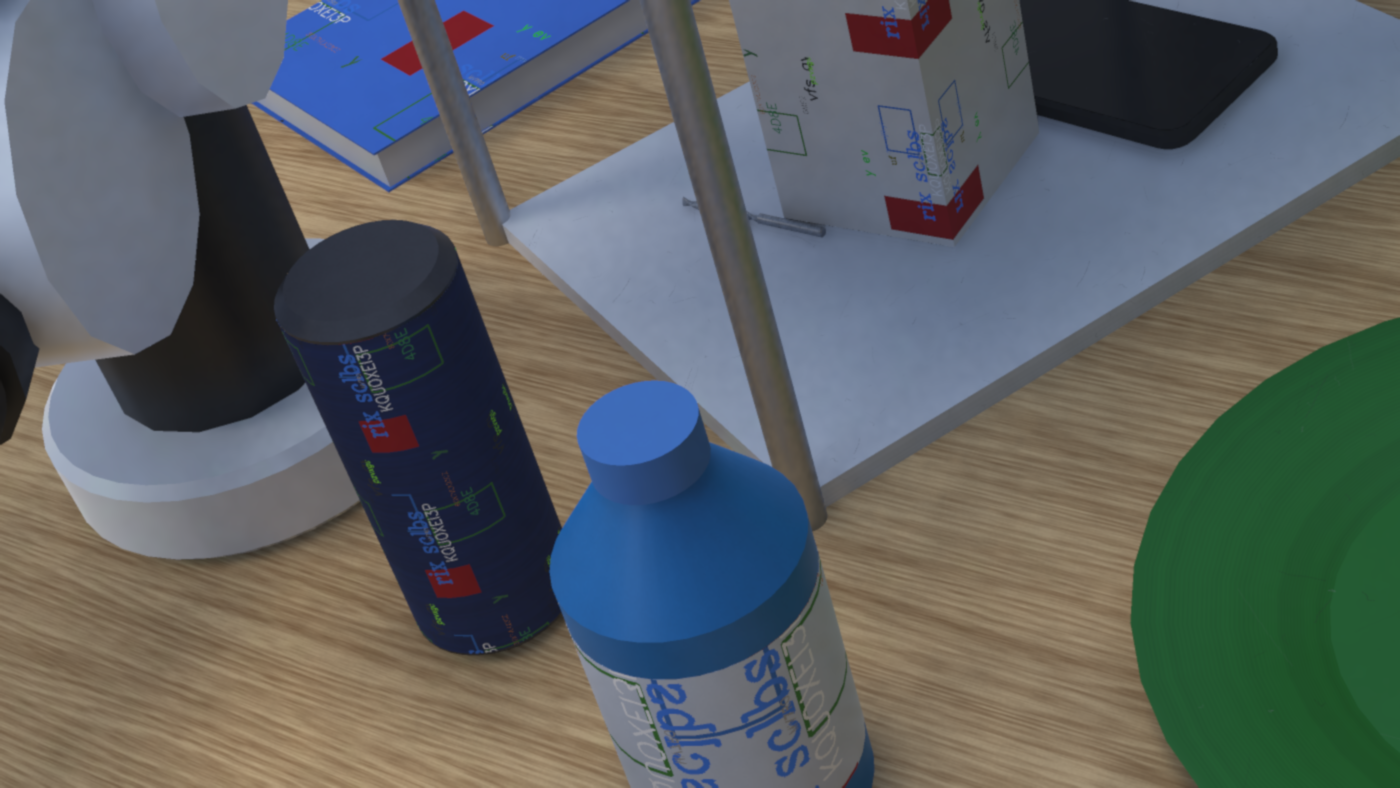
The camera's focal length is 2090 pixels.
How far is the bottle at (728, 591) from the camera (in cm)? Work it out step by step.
True size ≈ 6.4 cm
Edge pixels: (571, 635), (821, 566)
Size in pixels = √((821 - 571)² + (635 - 566)²) = 259 px
Distance = focal length · true size / size in pixels = 2090 · 6.4 / 259 = 51.6 cm
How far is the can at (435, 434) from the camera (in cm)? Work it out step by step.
True size ≈ 13.8 cm
Edge pixels: (341, 231), (530, 639)
Size in pixels = √((530 - 341)² + (639 - 231)²) = 450 px
Distance = focal length · true size / size in pixels = 2090 · 13.8 / 450 = 64.1 cm
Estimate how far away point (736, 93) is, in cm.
84.1
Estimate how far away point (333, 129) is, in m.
0.874
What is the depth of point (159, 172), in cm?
61.4
